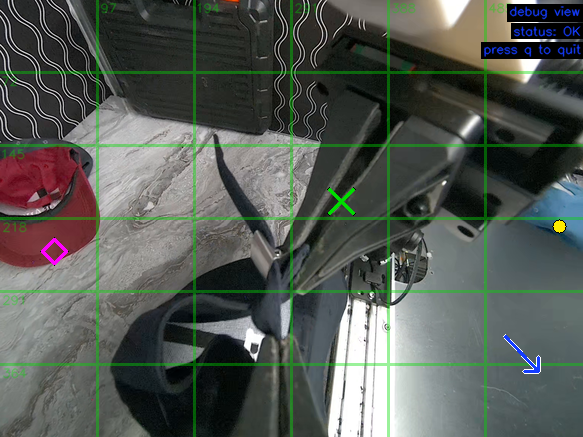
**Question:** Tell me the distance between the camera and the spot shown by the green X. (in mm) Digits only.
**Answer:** 115

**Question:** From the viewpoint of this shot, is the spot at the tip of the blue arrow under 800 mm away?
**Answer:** Yes.

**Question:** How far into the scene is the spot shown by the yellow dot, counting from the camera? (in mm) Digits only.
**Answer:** 501

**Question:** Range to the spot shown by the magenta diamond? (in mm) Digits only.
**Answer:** 437

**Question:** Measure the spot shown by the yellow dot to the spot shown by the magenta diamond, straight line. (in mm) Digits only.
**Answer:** 931

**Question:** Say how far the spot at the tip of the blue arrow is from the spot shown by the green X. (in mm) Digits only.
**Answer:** 525

